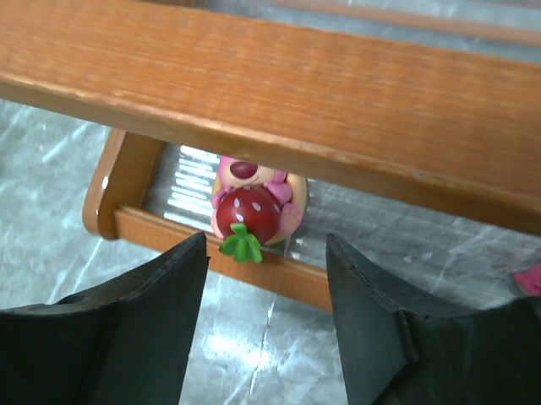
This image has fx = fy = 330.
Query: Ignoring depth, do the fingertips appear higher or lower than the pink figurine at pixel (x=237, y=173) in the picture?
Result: lower
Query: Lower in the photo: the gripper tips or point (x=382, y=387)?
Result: point (x=382, y=387)
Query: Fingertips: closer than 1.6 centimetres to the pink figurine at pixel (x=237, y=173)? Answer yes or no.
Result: no
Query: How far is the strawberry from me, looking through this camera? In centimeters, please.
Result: 15.2 centimetres
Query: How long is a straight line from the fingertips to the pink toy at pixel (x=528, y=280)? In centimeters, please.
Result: 13.3 centimetres
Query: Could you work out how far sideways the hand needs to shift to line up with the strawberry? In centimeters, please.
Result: 0.8 centimetres to the left
